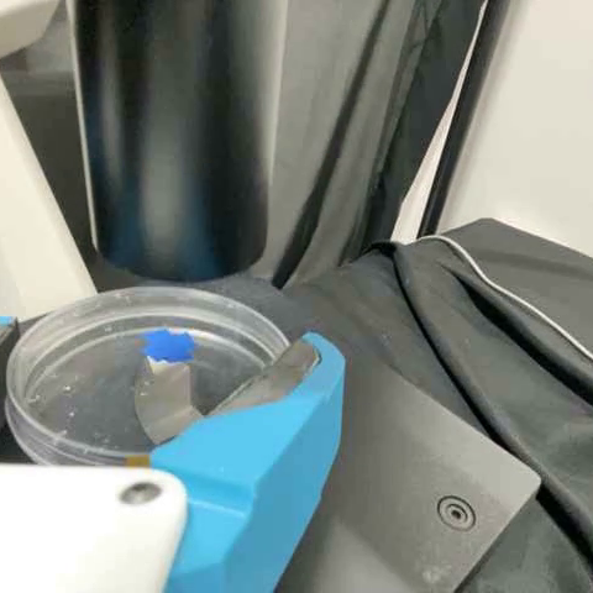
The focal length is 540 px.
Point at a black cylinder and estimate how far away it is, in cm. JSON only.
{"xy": [179, 74], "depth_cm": 10.9}
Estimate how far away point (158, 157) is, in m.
0.117
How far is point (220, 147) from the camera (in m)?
0.119
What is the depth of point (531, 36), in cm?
74.6
